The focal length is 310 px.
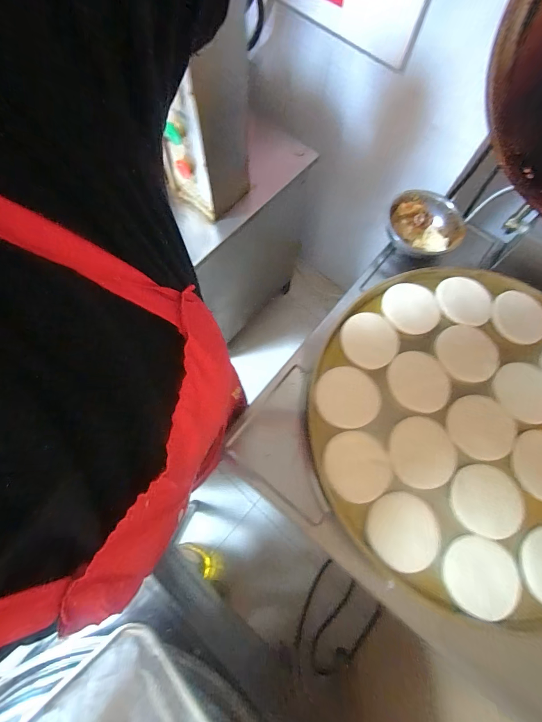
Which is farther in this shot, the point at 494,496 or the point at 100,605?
the point at 494,496

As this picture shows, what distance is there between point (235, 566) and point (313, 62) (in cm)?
162.9

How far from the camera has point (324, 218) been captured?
130.7 cm

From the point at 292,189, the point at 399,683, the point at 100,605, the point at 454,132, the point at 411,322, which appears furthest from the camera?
the point at 292,189

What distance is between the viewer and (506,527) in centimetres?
55.1

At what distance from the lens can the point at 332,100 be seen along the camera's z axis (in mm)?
957

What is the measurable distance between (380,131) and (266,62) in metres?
0.433

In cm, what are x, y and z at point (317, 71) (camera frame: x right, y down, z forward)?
(13.7, -84.6, 91.1)

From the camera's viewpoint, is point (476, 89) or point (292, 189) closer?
point (476, 89)

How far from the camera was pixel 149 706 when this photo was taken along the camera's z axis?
0.413m

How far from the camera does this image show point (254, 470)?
62.6cm

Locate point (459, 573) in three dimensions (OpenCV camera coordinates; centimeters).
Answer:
(31.5, 35.5, 52.0)

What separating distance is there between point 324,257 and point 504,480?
43.12 inches

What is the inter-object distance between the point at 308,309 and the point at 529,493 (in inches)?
43.35

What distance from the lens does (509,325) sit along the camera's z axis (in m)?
0.688

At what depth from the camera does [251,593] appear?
3.502 ft

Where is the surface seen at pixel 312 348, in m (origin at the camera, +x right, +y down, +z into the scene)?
(0.094, -0.029, 0.706)

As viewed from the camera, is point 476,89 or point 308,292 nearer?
point 476,89

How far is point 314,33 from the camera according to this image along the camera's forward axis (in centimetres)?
82.8

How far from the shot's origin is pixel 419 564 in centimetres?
53.0

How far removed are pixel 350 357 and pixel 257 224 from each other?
1004mm

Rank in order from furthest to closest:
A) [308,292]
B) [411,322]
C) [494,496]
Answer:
[308,292]
[411,322]
[494,496]

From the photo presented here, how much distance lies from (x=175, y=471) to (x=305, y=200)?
4.328 feet
